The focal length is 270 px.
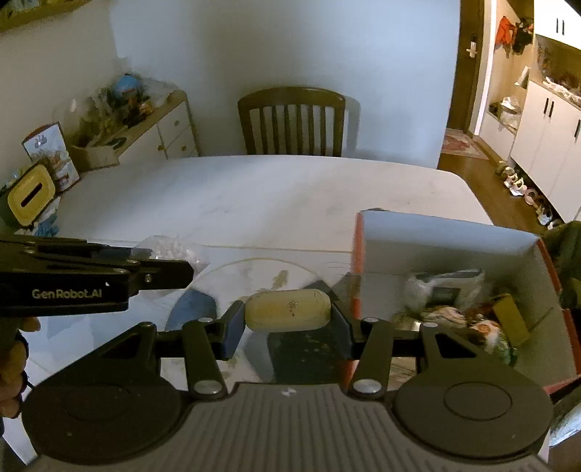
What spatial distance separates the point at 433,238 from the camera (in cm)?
30.8

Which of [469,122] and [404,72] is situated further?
[469,122]

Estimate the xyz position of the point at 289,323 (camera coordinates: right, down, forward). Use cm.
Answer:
(0.1, 4.0, 13.2)

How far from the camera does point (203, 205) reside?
51.3 centimetres

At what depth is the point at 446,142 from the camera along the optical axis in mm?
2242

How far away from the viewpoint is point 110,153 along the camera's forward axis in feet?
2.280

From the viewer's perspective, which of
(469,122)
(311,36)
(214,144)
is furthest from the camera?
(469,122)

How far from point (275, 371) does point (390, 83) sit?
1209mm

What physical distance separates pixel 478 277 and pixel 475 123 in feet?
9.735

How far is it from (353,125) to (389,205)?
0.868 meters

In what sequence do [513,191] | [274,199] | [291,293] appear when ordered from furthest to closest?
1. [513,191]
2. [274,199]
3. [291,293]

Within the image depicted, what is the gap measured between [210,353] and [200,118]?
54.09 inches

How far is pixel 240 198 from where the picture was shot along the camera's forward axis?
1.696 feet

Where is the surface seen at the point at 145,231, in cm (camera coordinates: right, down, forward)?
(-27.7, -2.3, 47.5)

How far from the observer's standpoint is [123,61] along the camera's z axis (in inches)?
37.12

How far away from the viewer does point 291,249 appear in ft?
1.373

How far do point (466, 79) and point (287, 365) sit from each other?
123.71 inches

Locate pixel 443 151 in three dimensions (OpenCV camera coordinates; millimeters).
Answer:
(1448, -847, 2132)

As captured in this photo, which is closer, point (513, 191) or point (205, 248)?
point (205, 248)

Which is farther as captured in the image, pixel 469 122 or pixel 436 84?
pixel 469 122

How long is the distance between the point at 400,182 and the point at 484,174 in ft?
6.848

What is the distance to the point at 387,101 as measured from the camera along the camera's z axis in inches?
42.01

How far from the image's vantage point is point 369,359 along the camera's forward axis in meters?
0.067
